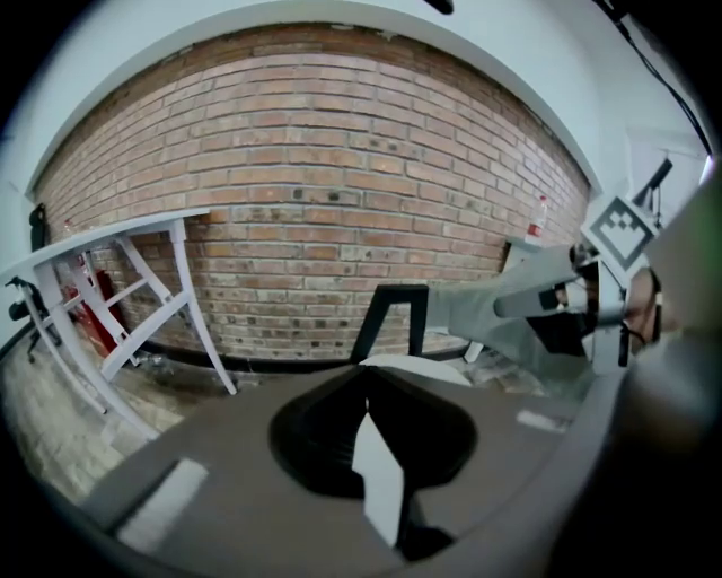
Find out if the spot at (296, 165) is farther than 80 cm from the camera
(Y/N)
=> N.
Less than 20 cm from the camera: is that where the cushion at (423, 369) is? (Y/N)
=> N.
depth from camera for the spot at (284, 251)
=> I'd estimate 52.2 cm.
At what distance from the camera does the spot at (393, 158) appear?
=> The spot at (393, 158) sits about 45.7 cm away.
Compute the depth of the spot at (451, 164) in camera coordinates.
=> The spot at (451, 164) sits about 48.6 cm away.
